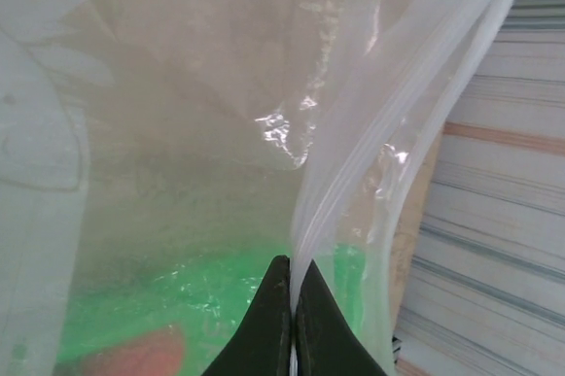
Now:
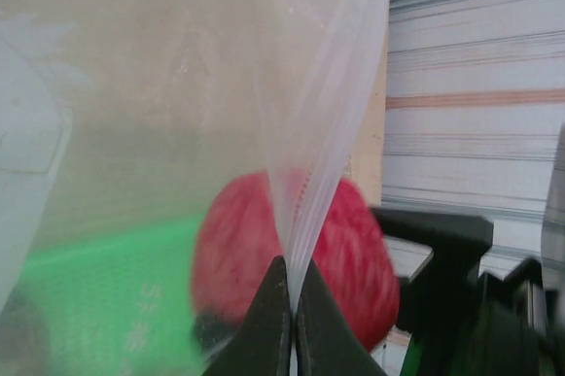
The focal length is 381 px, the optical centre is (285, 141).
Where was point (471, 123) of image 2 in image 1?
[533, 169]
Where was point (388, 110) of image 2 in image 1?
[444, 135]
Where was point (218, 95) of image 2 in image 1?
[282, 119]
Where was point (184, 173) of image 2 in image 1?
[234, 202]
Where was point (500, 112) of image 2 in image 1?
out of view
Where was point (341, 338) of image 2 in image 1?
on the gripper
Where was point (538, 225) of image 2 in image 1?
out of view
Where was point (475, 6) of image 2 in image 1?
out of view
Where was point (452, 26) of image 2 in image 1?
[534, 59]
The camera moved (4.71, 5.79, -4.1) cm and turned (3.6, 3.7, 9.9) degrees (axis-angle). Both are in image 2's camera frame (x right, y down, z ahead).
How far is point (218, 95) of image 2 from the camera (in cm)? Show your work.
Match in image 1: (282, 119)
Lens distortion: small
Corrected for the turn = (282, 119) rotated by (-3.6, -3.7, -9.9) degrees = (256, 146)
Shift in y = 146 - 95 = 51 px
Pixels from centre = 146 - 141 = 5 px
Depth = (focal length · move down - pixels from centre · move ahead) / shift = (381 · 5.79 - 5 · (-4.1)) / 51 = (2205.99 - (-20.5)) / 51 = 2226.49 / 51 = 43.7 cm
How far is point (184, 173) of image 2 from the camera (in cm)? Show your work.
Match in image 1: (234, 202)
Lens distortion: small
Corrected for the turn = (234, 202) rotated by (-3.6, -3.7, -9.9) degrees = (222, 238)
Shift in y = 238 - 173 = 65 px
Pixels from centre = 238 - 141 = 97 px
Depth = (focal length · move down - pixels from centre · move ahead) / shift = (381 · 5.79 - 97 · (-4.1)) / 65 = (2205.99 - (-397.7)) / 65 = 2603.69 / 65 = 40.1 cm
